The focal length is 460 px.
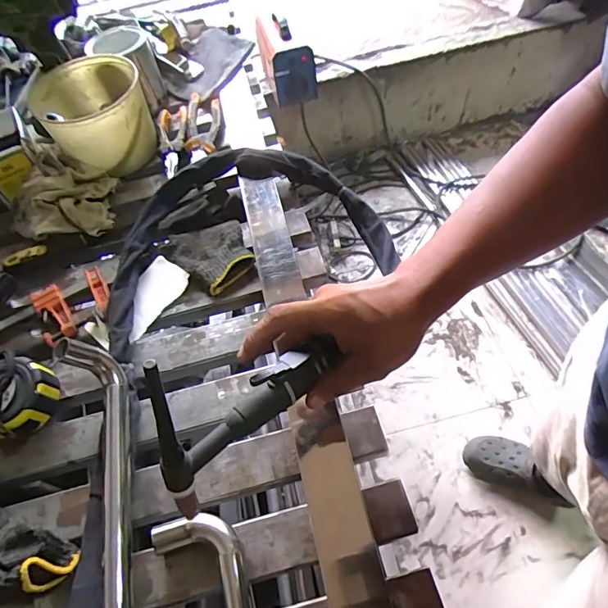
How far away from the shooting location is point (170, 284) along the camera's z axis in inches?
23.08

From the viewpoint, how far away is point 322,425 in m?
0.51

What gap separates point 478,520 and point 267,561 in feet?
3.19

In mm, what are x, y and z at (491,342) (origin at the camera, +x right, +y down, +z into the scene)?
(585, 122, 1434)

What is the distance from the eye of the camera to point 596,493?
0.43 meters

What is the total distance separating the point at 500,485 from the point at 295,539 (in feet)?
3.33

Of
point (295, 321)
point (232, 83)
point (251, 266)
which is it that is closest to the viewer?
point (295, 321)

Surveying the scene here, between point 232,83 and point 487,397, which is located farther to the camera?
point 487,397

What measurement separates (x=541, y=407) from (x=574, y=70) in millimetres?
1466

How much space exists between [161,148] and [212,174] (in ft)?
0.41

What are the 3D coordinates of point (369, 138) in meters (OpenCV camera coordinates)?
(0.271, -0.690, 1.908)

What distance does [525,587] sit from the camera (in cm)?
109.6

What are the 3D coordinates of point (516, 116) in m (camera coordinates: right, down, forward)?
(0.907, -0.799, 1.958)

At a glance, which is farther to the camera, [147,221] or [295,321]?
[147,221]

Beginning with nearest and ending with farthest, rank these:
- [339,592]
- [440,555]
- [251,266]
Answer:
[251,266]
[339,592]
[440,555]

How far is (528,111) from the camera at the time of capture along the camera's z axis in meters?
1.98

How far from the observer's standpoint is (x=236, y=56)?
81.6cm

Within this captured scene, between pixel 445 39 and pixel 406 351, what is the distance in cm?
174.6

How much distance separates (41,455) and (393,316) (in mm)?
396

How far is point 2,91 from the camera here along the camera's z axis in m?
0.90

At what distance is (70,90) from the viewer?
721 mm

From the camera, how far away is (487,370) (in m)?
1.41

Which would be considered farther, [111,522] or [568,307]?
[568,307]
